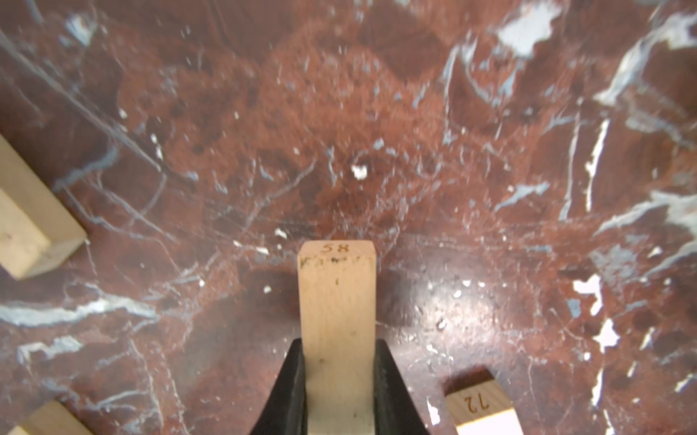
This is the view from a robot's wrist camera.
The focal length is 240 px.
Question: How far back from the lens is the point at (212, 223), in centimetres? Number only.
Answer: 10.8

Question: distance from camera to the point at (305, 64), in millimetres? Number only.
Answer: 96

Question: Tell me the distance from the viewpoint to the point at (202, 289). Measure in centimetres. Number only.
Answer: 11.4

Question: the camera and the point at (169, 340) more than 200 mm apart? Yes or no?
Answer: no

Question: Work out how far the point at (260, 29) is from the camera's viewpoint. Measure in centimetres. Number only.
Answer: 9.5

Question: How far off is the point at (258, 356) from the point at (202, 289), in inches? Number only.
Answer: 1.6

